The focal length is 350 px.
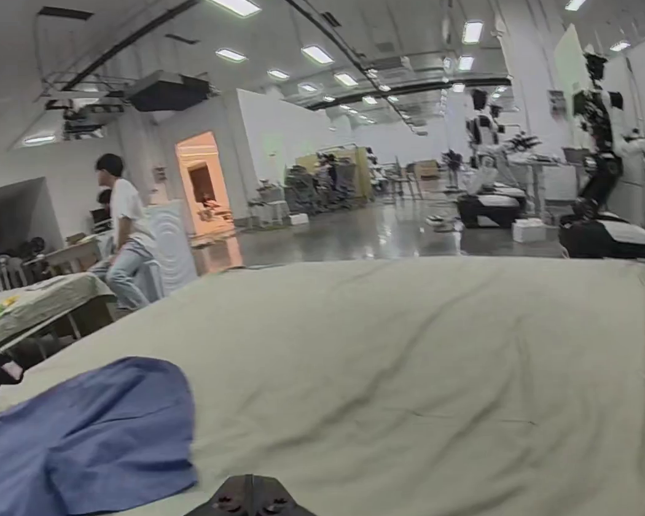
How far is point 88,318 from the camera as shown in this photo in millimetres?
1641

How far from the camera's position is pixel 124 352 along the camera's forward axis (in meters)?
0.686

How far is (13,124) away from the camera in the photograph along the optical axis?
4.936 m

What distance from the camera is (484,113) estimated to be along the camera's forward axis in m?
3.621

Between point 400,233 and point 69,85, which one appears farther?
point 69,85

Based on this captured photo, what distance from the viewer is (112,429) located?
0.361 metres

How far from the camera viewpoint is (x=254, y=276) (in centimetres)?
118.2

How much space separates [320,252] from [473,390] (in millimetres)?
3482

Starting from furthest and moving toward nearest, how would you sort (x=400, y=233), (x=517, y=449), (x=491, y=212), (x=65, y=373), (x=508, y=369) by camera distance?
(x=400, y=233) → (x=491, y=212) → (x=65, y=373) → (x=508, y=369) → (x=517, y=449)

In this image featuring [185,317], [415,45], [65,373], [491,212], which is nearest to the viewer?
[65,373]

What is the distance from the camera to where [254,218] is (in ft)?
23.456

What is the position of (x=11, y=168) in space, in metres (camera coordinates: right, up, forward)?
(-5.737, 2.158, 4.845)

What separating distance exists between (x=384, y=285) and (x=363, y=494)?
0.644 metres

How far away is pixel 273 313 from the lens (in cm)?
79.1

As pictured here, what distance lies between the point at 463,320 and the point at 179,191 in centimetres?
820.0

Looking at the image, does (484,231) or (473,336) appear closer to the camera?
(473,336)

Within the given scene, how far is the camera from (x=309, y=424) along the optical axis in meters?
0.380

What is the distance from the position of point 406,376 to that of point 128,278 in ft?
6.973

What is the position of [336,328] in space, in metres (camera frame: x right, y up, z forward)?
(0.028, -0.132, 0.656)

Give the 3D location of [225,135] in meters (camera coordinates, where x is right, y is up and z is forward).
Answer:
(-1.987, 2.756, 7.294)

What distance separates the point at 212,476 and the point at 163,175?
8512mm

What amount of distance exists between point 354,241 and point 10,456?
408.9 cm

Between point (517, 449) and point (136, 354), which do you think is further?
point (136, 354)
